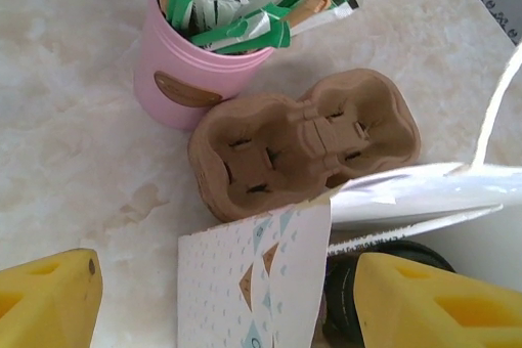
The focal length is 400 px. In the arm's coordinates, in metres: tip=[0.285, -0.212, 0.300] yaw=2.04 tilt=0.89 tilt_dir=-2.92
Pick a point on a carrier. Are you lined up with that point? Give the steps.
Carrier: at (304, 141)
Going straight down, the gripper lands at: (128, 285)
Error right in the picture ≈ 0.130 m
Error up in the picture ≈ 0.118 m
Picture right, in the arm's axes = (cos(yaw), sin(yaw)) = (cos(2.04), sin(2.04)) = (-0.452, 0.892)
Picture up, in the arm's axes = (-sin(yaw), cos(yaw)) = (-0.892, -0.452)
Move = error right × picture right + error up × picture up = 0.130 × (-0.452, 0.892) + 0.118 × (-0.892, -0.452) = (-0.164, 0.063) m
Target = tip + move = (0.285, -0.212) + (-0.164, 0.063) = (0.121, -0.149) m
Distance to move = √((-0.164)² + 0.063²) = 0.176 m
Lined up (within 0.02 m)? 0.176 ≥ 0.02, so no
